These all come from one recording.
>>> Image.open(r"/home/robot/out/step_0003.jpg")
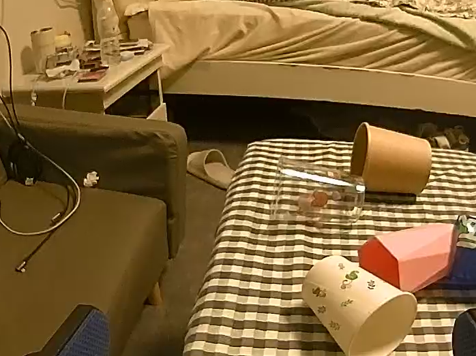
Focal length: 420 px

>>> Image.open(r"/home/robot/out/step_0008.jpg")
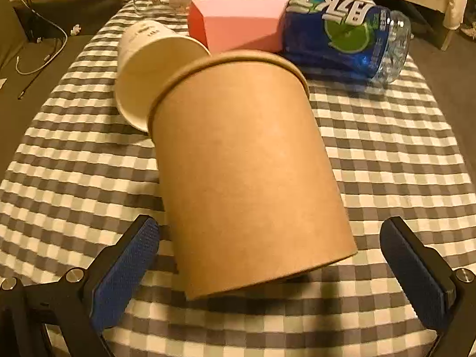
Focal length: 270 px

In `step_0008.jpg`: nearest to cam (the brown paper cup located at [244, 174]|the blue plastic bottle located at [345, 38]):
brown paper cup
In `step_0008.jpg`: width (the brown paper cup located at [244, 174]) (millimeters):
70
